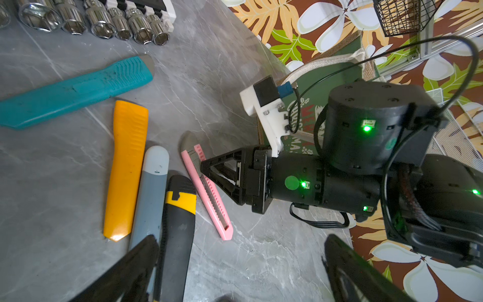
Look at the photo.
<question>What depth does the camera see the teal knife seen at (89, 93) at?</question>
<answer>It's roughly 175 mm from the lens.</answer>
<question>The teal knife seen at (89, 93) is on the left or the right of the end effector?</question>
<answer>Hmm, left.</answer>
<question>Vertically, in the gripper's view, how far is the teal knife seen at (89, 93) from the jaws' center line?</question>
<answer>57 mm up in the wrist view.</answer>
